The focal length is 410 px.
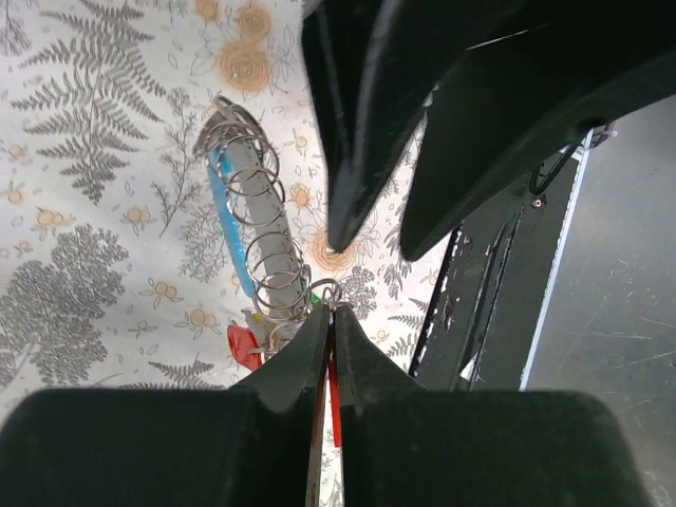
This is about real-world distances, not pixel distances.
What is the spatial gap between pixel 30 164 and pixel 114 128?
6.4 centimetres

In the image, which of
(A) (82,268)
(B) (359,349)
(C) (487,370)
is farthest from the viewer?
(C) (487,370)

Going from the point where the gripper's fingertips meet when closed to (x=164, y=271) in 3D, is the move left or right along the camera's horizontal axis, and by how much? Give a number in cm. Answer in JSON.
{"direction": "left", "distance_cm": 13.6}

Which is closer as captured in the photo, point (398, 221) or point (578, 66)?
point (578, 66)

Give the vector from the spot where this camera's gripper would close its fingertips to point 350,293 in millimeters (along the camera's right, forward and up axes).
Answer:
(12, 224, -12)

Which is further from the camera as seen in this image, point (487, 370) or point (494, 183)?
point (487, 370)

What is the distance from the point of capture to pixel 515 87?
111 millimetres

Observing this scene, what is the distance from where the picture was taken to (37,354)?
298 millimetres

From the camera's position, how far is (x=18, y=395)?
0.29 m

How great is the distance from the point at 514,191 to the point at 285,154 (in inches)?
9.45

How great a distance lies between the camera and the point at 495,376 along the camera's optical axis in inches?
16.32

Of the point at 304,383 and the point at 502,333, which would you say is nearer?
the point at 304,383

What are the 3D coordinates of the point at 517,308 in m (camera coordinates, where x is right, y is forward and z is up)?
(0.183, 0.424, -0.052)

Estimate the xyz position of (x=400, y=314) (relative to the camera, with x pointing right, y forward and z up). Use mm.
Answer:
(57, 388, -52)

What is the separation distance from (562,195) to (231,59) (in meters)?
0.36

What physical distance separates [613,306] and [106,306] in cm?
51.6

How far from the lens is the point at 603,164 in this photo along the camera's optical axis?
46.7 cm

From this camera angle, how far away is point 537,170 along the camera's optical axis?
1.387 ft

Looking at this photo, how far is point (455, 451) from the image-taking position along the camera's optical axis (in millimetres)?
31

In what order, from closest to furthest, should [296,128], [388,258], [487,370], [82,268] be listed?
1. [82,268]
2. [296,128]
3. [388,258]
4. [487,370]

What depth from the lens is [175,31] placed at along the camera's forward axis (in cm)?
33.2

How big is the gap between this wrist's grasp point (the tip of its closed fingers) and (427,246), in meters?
0.04

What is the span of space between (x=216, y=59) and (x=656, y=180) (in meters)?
0.52

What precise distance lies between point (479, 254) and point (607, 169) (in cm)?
20.2

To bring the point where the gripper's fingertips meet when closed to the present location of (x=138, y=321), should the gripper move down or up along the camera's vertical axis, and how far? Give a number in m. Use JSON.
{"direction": "down", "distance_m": 0.031}

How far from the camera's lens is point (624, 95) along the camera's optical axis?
9.2 centimetres

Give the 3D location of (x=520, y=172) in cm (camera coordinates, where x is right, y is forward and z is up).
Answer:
(5.4, 12.4, 2.6)
